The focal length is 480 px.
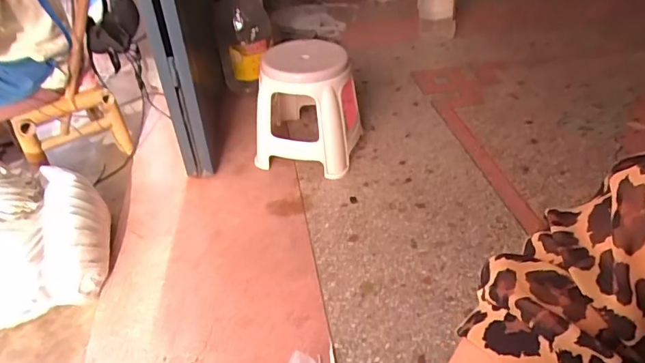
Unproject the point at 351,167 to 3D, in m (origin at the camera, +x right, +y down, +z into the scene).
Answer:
(0.093, -0.045, 1.526)

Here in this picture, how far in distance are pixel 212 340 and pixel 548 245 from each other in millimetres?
857

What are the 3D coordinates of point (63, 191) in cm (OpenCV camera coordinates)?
(-62.5, 2.4, 115.5)

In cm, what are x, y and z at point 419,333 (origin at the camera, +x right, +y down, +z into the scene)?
(20.4, 31.8, 100.1)

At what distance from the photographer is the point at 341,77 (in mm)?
1442

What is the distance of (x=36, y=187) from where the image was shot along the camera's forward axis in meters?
1.177

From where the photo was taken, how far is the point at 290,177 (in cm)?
147.6

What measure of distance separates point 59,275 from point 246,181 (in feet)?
1.912

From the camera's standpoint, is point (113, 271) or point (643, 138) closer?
point (113, 271)

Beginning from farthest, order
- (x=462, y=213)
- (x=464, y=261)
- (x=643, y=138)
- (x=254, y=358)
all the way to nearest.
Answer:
(x=643, y=138) > (x=462, y=213) > (x=464, y=261) > (x=254, y=358)

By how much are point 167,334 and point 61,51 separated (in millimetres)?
845

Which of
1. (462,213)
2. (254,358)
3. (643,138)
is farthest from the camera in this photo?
(643,138)

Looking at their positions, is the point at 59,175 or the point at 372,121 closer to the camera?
the point at 59,175

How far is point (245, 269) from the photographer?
1.161 meters

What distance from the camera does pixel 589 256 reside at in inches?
10.69

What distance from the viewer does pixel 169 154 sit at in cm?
161.7

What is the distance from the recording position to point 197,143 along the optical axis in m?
1.401

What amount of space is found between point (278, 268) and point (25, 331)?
22.95 inches

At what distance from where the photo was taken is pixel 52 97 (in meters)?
1.381

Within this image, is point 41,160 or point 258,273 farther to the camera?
point 41,160

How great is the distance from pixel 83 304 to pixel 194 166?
19.73 inches

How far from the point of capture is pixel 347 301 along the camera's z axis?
1086mm

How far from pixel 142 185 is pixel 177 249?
0.328 meters
